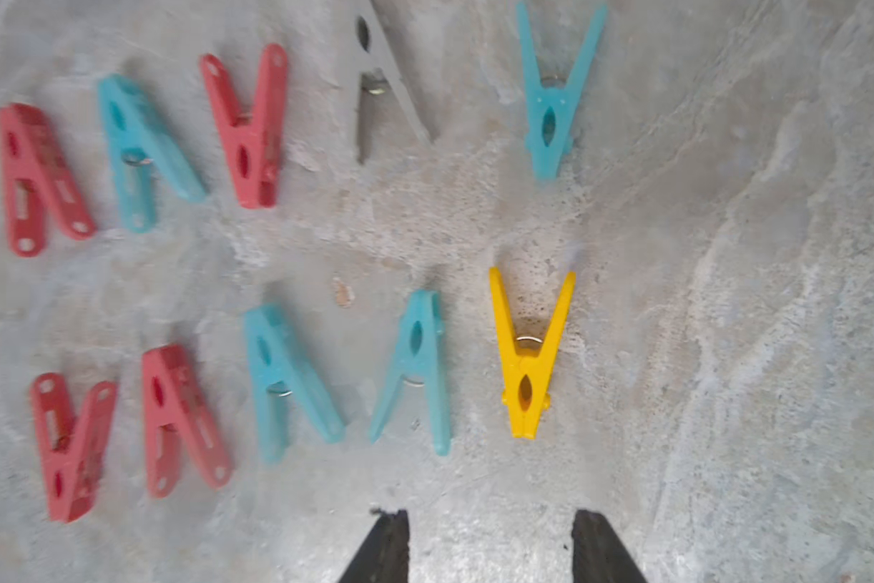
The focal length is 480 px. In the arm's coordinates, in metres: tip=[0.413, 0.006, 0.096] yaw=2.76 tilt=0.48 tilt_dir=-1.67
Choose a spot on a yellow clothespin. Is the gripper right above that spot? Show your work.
Yellow clothespin: at (526, 354)
Going straight down, the gripper lands at: (523, 414)
Offset right in the image ≈ 0.001 m
Offset up in the image ≈ 0.019 m
Image right, in the arm's axes = (cos(yaw), sin(yaw)) = (cos(2.76), sin(2.76)) = (-0.928, 0.372)
Image up, in the arm's axes = (-sin(yaw), cos(yaw)) = (-0.372, -0.928)
Move = offset right · image right + offset up · image up = 0.001 · (-0.928, 0.372) + 0.019 · (-0.372, -0.928) = (-0.008, -0.017) m
Goal = tip + move = (0.413, 0.006) + (-0.008, -0.017) = (0.405, -0.011) m
Distance to move = √((-0.008)² + (-0.017)²) = 0.019 m
Lined up (within 0.02 m)? 0.019 < 0.02, so yes
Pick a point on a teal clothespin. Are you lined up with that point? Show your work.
Teal clothespin: at (554, 93)
Going straight down, the gripper lands at: (523, 414)
Offset right in the image ≈ 0.010 m
Offset up in the image ≈ 0.100 m
Image right, in the arm's axes = (cos(yaw), sin(yaw)) = (cos(2.76), sin(2.76)) = (-0.928, 0.372)
Image up, in the arm's axes = (-sin(yaw), cos(yaw)) = (-0.372, -0.928)
Move = offset right · image right + offset up · image up = 0.010 · (-0.928, 0.372) + 0.100 · (-0.372, -0.928) = (-0.046, -0.089) m
Goal = tip + move = (0.413, 0.006) + (-0.046, -0.089) = (0.367, -0.083) m
Distance to move = √((-0.046)² + (-0.089)²) = 0.100 m
Lined up (within 0.02 m)? 0.100 ≥ 0.02, so no
